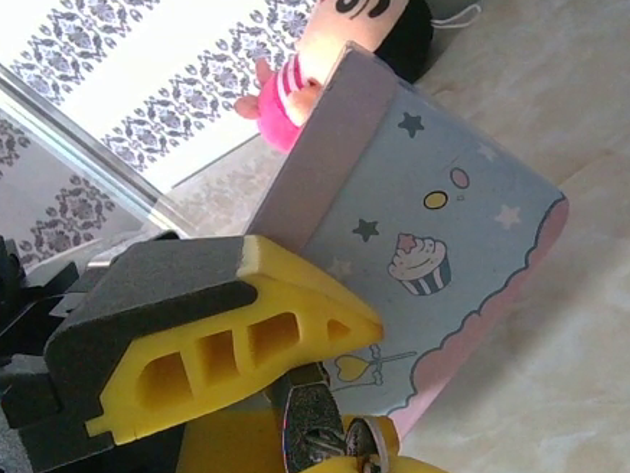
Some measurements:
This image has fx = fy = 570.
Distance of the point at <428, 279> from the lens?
Looks like 0.157 m.
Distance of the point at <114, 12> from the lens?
Looks like 0.639 m.
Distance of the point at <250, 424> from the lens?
Looks like 0.147 m.
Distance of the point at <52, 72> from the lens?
Looks like 0.740 m.
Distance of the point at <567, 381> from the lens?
Looks like 0.206 m.
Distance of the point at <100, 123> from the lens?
Looks like 0.787 m.
